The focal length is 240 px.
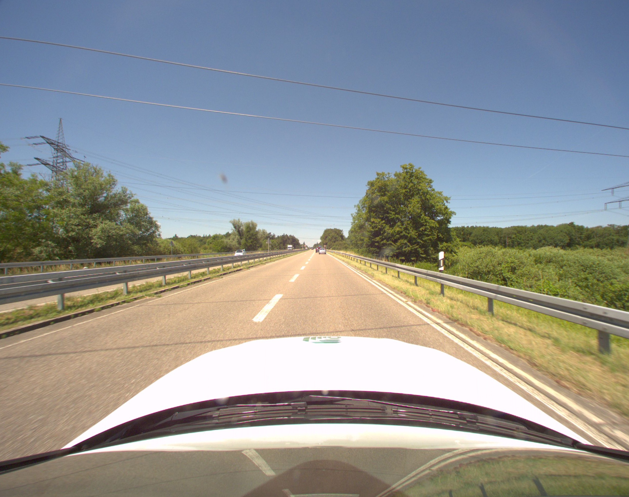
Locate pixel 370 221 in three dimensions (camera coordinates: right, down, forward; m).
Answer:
(6.12, -3.03, 28.07)

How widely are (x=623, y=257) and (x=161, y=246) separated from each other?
5880cm

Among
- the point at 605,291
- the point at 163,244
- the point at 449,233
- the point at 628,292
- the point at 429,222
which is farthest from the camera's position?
the point at 163,244

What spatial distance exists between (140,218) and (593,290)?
4630 centimetres

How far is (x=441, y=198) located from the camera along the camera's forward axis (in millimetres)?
25249

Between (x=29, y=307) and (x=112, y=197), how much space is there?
33.1 metres

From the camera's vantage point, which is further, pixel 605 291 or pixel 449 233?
pixel 449 233

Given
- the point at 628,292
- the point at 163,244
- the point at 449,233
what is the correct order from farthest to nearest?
the point at 163,244 → the point at 449,233 → the point at 628,292

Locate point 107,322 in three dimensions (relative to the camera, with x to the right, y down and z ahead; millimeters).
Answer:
(-4540, 1595, 5056)

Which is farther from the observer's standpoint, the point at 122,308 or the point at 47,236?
the point at 47,236

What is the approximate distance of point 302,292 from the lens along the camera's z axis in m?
8.19

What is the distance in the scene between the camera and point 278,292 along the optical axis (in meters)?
8.11

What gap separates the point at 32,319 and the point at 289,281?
7446 millimetres

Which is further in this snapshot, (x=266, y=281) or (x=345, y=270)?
(x=345, y=270)

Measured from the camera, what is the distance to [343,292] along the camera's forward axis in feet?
26.0

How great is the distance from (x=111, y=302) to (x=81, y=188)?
114 feet

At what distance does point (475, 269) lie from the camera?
1602 centimetres

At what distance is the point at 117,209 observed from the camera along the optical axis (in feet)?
120

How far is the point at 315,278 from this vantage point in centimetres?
1150

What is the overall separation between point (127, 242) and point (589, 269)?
5138 centimetres

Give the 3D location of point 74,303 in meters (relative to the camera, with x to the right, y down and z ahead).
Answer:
(-6.97, 1.60, 6.72)

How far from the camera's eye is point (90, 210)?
98.4 feet

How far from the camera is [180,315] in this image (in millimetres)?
5466
